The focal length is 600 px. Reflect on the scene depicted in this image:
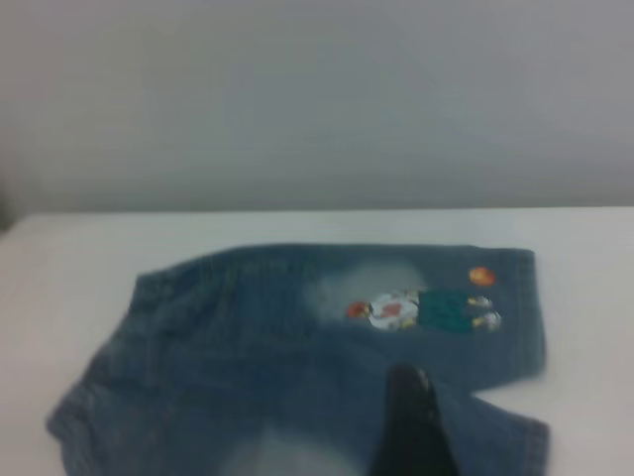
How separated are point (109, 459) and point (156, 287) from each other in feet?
0.829

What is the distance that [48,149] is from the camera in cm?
107.1

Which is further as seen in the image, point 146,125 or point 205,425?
point 146,125

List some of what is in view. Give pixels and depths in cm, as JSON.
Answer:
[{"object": "pants", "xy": [248, 337], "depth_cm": 69.0}]

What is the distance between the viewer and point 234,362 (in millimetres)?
665

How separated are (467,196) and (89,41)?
605mm

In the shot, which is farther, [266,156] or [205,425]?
[266,156]

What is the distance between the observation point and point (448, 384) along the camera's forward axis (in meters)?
0.592

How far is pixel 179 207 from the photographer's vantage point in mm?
1070

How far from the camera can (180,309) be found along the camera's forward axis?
29.48 inches

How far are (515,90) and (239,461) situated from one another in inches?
21.80

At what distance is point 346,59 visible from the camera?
813 mm

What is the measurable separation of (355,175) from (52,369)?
495 millimetres

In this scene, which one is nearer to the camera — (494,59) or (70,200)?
(494,59)

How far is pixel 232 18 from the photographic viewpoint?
0.823 metres

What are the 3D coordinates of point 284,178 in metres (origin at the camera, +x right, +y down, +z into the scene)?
(-0.043, -0.104, 0.963)

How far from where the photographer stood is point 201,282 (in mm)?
780

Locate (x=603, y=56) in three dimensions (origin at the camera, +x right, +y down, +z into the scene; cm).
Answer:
(34.3, -22.0, 71.4)
